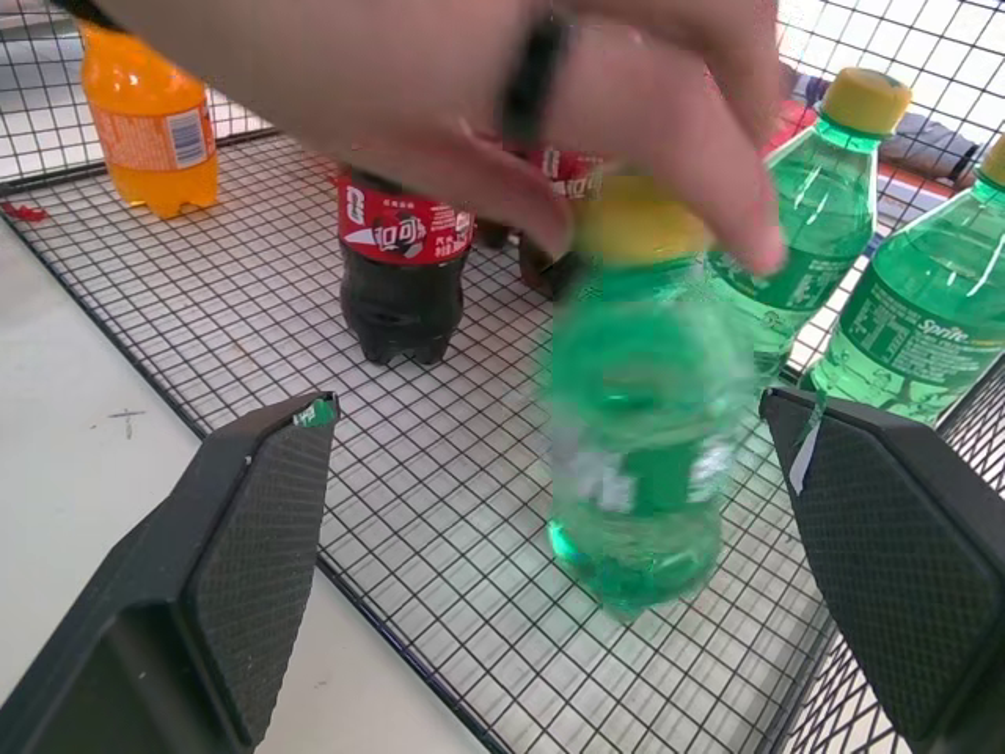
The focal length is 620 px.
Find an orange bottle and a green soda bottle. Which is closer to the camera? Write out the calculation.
Orange bottle: pixel (148, 106), depth ≈ 33.3 cm
Green soda bottle: pixel (825, 168), depth ≈ 25.8 cm
Depths: 25.8 < 33.3
Closer: green soda bottle
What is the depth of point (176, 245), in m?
0.379
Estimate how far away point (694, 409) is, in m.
0.159
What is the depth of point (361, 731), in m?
0.201
